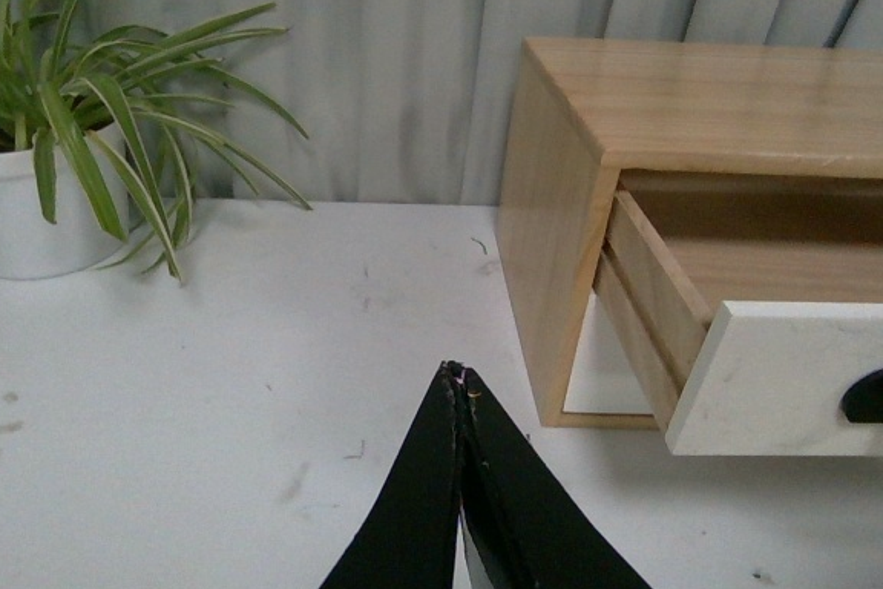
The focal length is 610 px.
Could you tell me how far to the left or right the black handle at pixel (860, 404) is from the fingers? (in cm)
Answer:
About 18.4 centimeters right, I think.
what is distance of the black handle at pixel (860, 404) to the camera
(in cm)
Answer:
Somewhere near 24.9 centimeters.
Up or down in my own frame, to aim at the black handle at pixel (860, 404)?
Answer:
Shift down, then it points at the black handle at pixel (860, 404).
